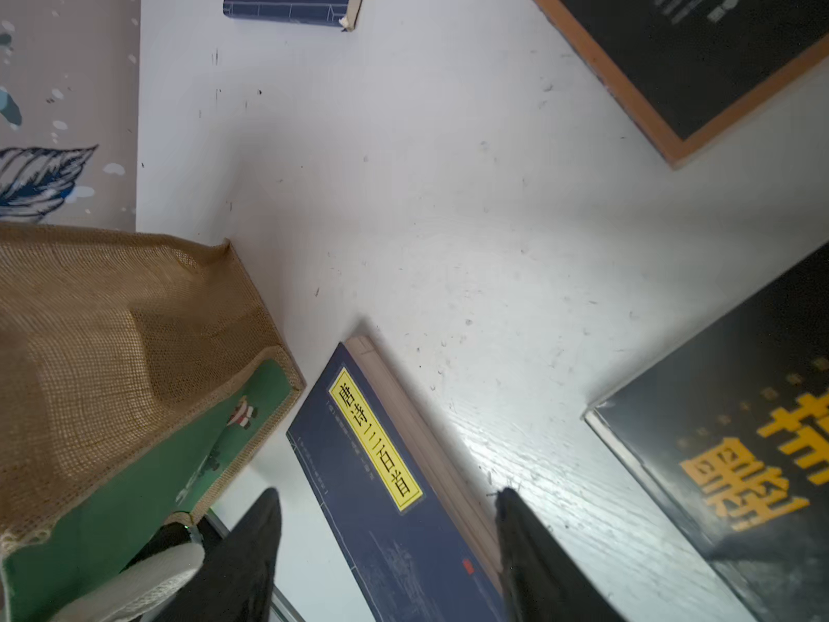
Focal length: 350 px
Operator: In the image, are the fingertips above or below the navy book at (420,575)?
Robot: above
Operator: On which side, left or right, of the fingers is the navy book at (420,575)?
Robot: right
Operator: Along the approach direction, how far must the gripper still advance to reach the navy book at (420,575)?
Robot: about 5.9 cm
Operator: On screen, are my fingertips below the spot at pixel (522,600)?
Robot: no
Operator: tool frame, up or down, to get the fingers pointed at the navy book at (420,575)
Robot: down
